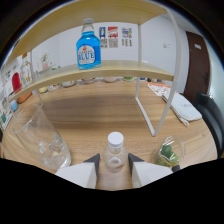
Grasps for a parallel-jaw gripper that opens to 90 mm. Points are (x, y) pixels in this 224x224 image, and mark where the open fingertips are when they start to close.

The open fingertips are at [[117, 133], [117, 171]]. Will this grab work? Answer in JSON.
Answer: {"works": true}

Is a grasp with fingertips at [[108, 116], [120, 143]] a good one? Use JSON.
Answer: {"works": false, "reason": "finger_hits_object"}

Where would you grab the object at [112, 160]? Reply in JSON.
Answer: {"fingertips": [[92, 152], [137, 154]]}

